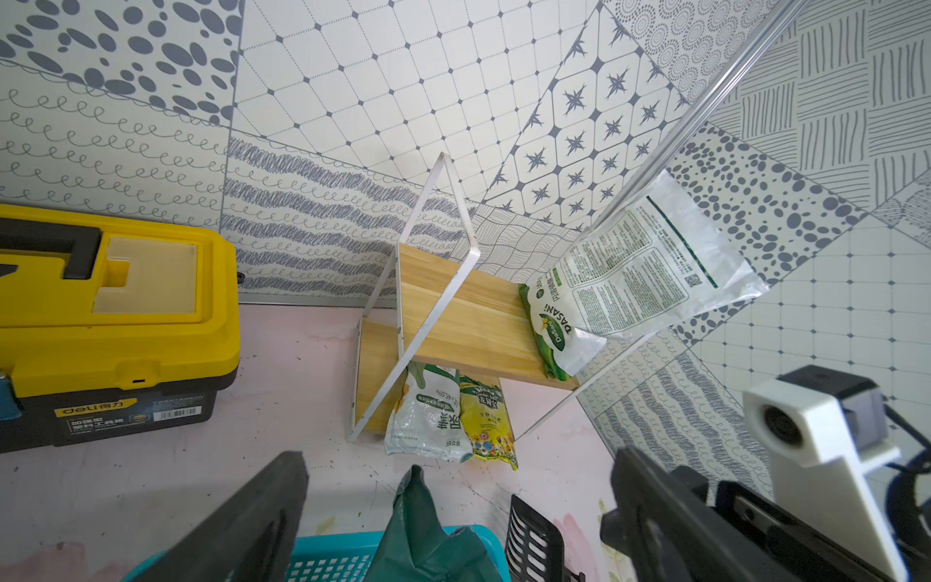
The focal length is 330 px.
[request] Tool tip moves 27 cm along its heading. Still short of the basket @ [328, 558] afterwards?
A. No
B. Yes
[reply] A.
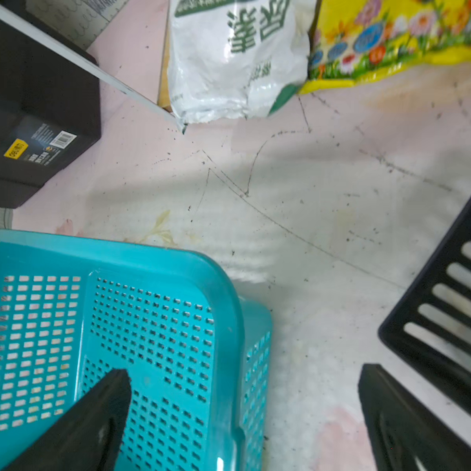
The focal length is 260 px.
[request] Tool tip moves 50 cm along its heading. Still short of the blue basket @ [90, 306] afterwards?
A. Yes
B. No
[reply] B.
